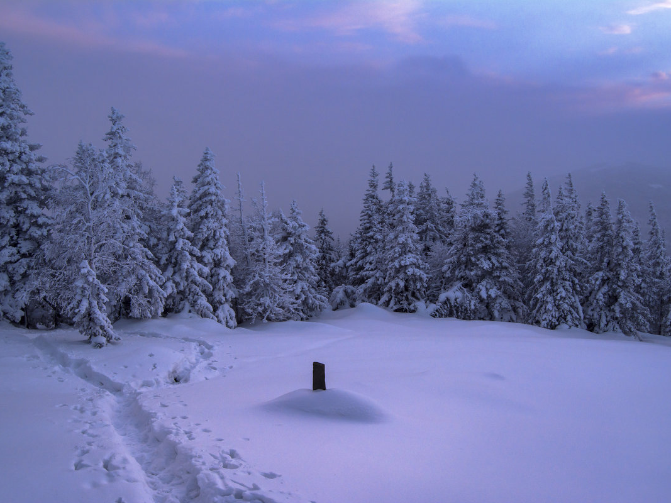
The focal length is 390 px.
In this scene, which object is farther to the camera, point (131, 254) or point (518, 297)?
point (518, 297)

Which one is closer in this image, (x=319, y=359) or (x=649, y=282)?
(x=319, y=359)

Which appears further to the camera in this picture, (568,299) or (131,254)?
(568,299)

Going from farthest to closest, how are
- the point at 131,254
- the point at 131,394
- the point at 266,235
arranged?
the point at 266,235
the point at 131,254
the point at 131,394

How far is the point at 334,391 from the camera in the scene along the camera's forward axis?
7.73 meters

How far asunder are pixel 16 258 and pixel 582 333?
3587cm

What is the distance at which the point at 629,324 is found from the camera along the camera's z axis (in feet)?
98.4

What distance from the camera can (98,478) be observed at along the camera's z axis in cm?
518

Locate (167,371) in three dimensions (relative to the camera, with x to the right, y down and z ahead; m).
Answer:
(-5.29, 3.78, 12.54)

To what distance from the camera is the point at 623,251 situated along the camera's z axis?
96.5 ft

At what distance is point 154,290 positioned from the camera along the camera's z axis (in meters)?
22.6

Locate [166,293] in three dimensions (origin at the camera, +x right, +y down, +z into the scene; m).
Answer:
(-9.98, 2.47, 23.56)

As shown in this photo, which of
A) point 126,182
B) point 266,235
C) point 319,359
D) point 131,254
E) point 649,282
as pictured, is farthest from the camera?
point 649,282

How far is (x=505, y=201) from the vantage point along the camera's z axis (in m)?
33.0

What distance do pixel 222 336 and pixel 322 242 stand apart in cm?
2322

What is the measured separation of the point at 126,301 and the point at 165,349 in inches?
480

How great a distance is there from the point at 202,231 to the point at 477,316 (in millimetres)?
22044

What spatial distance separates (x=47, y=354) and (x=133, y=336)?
4467mm

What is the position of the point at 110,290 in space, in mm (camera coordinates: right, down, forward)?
(-10110, 1762, 17917)

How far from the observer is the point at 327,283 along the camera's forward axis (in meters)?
44.1

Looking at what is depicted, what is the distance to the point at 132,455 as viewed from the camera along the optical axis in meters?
6.23

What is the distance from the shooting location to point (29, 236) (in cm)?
2222

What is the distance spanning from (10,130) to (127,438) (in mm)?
22500
